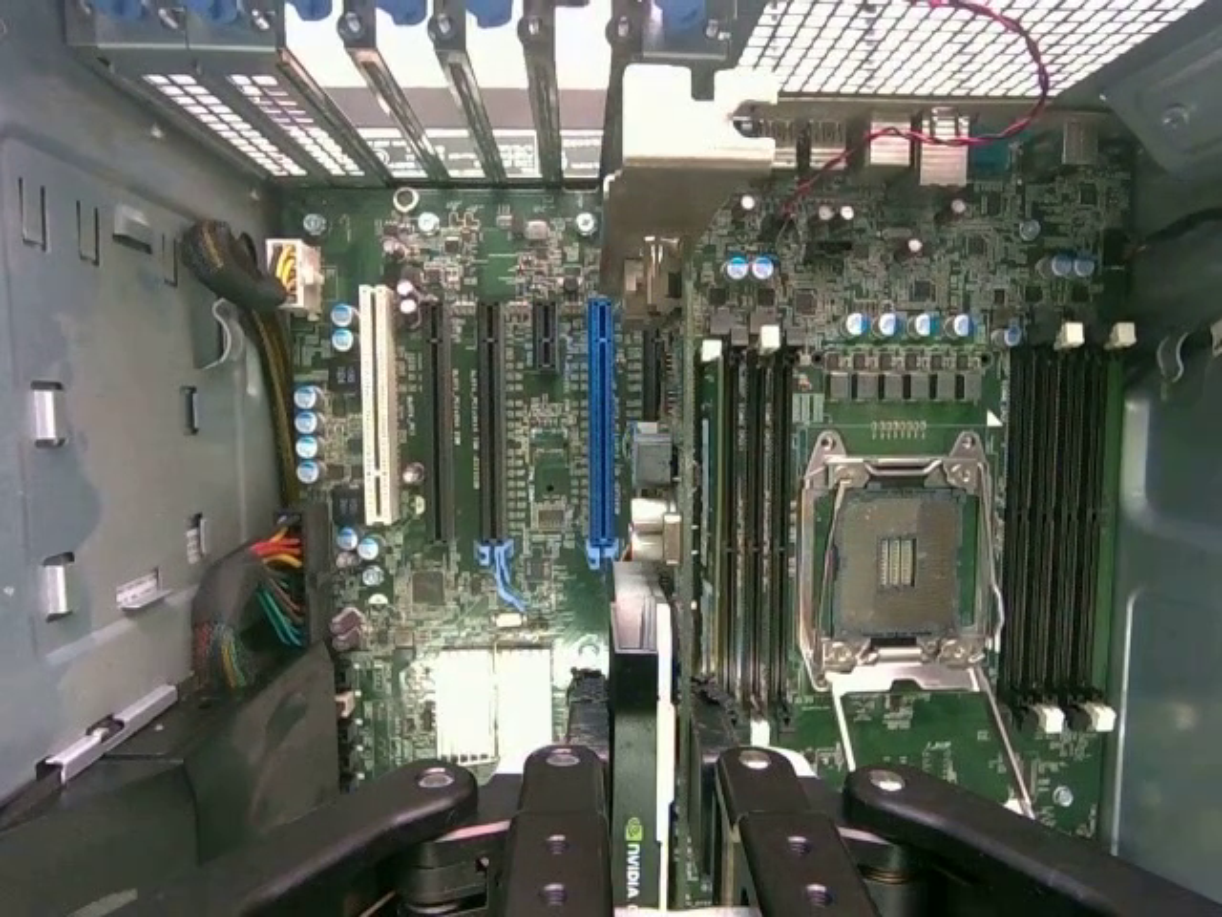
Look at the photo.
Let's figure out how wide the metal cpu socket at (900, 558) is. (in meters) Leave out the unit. 0.055
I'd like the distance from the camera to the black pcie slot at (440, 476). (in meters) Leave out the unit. 0.285
